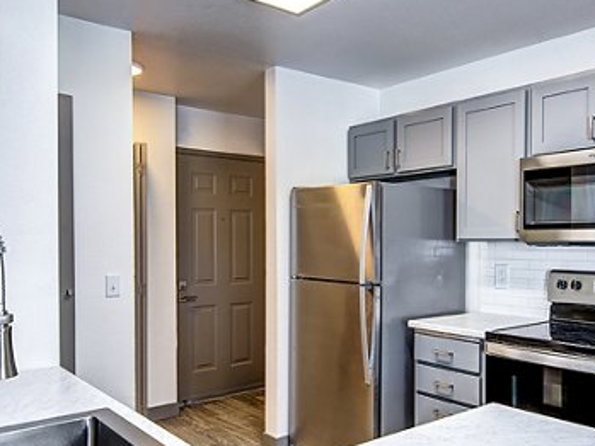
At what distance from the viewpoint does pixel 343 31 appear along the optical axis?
294cm

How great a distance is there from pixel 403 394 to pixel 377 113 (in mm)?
1966

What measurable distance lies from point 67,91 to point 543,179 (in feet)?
7.41

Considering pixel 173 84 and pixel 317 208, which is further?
pixel 173 84

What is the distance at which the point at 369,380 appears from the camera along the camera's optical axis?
120 inches

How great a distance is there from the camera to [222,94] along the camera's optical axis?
4304 millimetres

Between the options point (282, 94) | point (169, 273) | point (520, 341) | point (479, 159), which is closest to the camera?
point (520, 341)

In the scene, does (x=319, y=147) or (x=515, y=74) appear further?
(x=319, y=147)

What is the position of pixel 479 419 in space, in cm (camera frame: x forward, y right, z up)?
(126, 41, -44)

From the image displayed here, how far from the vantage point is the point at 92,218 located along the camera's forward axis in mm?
2842

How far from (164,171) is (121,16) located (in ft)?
5.67

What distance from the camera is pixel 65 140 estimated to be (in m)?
2.67

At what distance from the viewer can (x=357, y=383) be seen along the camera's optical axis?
3.11 meters

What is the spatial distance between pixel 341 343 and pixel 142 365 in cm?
174

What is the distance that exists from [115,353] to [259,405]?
2.03 metres

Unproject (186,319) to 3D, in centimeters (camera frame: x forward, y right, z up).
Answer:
(468, -87, -76)

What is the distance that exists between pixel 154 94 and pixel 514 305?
2.91m

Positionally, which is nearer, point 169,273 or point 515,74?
point 515,74

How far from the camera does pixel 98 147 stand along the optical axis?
9.30 ft

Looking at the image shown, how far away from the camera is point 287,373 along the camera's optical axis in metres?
3.61

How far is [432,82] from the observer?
3689 mm

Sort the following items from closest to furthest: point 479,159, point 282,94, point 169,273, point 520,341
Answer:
point 520,341 → point 479,159 → point 282,94 → point 169,273

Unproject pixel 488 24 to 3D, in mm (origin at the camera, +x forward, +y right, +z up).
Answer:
(2786, 929, 963)
